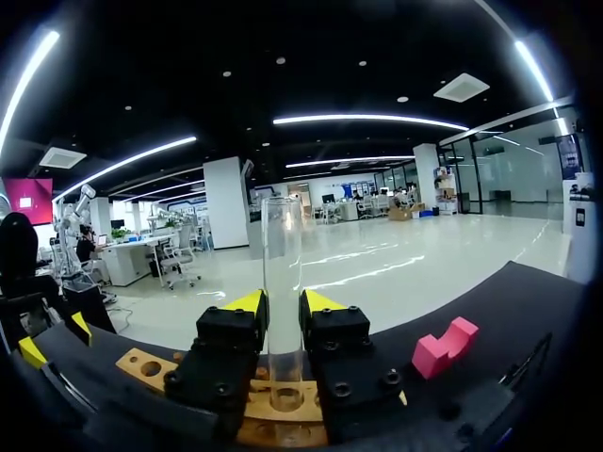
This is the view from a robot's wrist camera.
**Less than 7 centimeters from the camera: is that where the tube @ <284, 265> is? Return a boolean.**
false

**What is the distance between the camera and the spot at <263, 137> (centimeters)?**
roughly 423.5 centimeters

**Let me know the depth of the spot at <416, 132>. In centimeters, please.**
roughly 427.9 centimeters

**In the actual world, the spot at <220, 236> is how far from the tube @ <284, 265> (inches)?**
roughly 202.6 inches

